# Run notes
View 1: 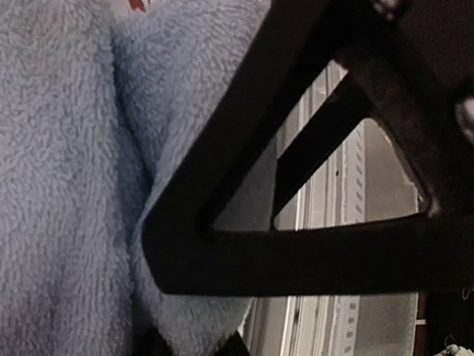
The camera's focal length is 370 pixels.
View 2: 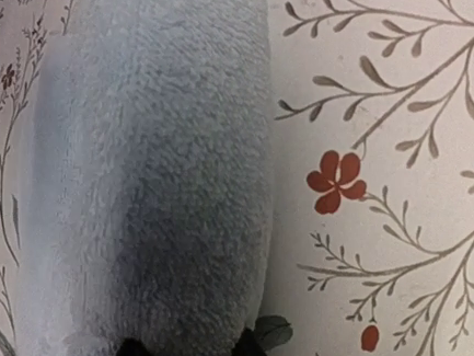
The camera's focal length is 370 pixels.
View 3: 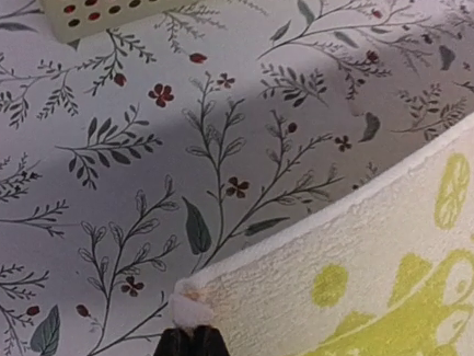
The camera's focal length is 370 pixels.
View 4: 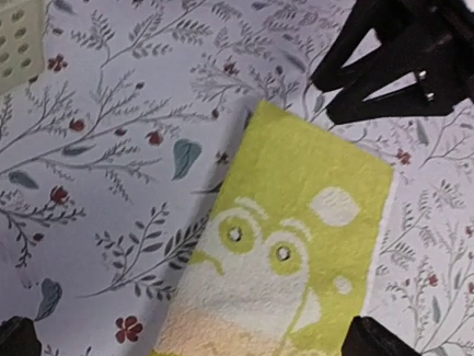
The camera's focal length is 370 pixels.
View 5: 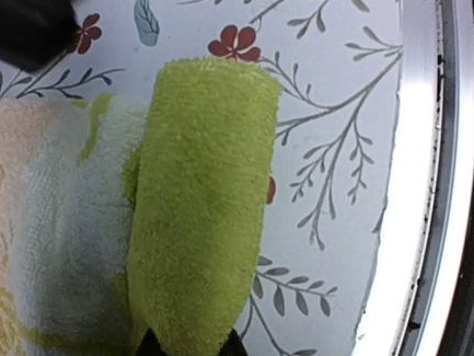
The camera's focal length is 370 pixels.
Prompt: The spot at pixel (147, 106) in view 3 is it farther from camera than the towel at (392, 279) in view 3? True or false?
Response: true

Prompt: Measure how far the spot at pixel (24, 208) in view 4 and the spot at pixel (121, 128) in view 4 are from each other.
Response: They're about 3 in apart.

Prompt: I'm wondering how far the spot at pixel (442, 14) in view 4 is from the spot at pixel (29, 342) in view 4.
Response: Around 9 in, point to point.

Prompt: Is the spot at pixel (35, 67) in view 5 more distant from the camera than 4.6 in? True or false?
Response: false

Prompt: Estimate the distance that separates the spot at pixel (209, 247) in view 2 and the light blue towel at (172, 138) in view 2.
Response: About 1 in apart.

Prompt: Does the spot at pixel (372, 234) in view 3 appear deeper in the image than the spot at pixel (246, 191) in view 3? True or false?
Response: false

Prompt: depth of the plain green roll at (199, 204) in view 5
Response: I'd say 3 in.

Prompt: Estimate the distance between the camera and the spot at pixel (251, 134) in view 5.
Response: About 3 in from the camera.

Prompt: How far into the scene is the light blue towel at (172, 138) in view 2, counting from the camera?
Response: The light blue towel at (172, 138) in view 2 sits about 3 in away.

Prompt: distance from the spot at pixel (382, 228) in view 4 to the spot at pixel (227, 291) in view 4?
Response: 5 in

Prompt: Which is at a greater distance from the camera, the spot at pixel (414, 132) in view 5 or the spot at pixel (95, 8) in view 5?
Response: It would be the spot at pixel (95, 8) in view 5.

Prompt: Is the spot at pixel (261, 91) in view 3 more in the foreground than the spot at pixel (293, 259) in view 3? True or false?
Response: false

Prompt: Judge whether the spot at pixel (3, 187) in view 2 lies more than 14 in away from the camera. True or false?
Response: false

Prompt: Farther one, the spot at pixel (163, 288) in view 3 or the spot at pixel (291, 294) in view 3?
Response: The spot at pixel (163, 288) in view 3 is farther.

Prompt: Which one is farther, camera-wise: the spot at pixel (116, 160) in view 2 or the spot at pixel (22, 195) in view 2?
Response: The spot at pixel (22, 195) in view 2 is more distant.

